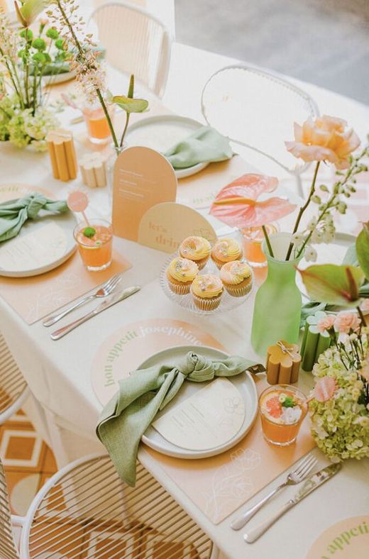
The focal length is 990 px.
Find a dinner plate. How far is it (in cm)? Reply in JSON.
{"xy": [189, 391], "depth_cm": 184.2}
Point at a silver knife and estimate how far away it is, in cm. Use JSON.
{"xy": [294, 501], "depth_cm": 167.7}
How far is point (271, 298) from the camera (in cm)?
183.7
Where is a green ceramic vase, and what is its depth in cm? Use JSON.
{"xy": [277, 299], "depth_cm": 183.2}
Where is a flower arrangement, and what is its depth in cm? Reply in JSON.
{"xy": [342, 360], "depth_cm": 169.7}
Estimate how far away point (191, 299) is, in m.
1.99
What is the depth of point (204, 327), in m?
1.99
